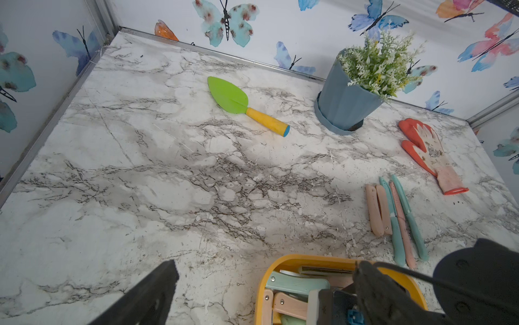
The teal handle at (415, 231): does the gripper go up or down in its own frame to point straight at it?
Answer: down
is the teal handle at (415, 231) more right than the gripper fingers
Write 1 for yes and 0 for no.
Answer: 1
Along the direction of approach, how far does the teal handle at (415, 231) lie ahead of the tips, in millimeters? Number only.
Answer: 216
